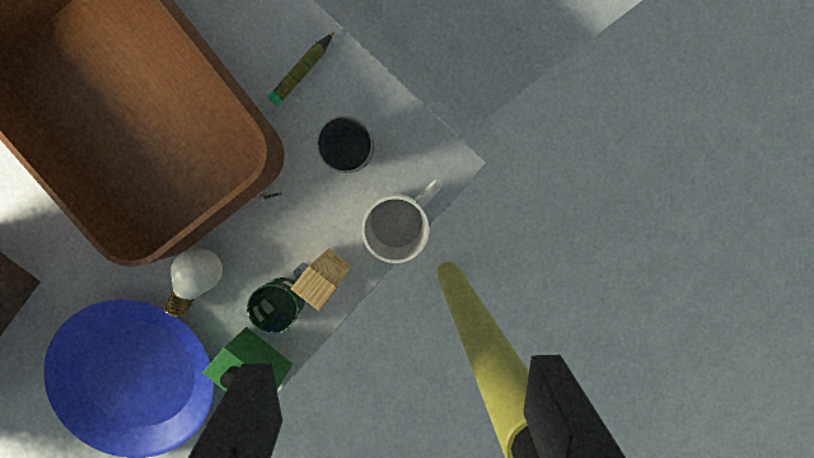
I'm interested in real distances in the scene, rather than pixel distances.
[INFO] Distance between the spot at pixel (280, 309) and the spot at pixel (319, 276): 0.140 metres
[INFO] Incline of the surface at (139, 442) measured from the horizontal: 28 deg
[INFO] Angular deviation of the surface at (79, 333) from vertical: 62 deg
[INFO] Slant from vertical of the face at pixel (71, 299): 90 deg
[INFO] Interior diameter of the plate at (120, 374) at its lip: 0.205 metres
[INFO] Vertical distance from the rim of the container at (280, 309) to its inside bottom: 0.036 metres
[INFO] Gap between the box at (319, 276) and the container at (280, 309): 0.029 metres
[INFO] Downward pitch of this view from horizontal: 83 deg
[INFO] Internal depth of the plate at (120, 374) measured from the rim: 0.017 metres
